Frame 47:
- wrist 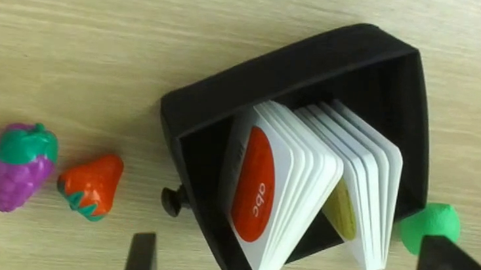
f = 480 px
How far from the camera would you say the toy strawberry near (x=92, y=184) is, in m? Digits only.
0.345

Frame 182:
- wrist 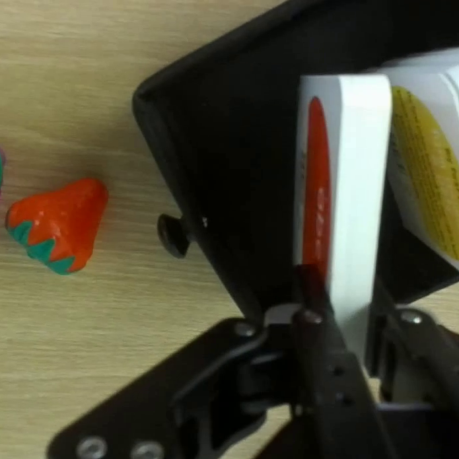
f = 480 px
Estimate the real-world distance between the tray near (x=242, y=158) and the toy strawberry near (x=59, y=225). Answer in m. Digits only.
0.099

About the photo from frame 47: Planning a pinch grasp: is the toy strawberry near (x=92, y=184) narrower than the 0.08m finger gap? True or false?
True

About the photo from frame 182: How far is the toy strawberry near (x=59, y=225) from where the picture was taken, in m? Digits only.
0.231

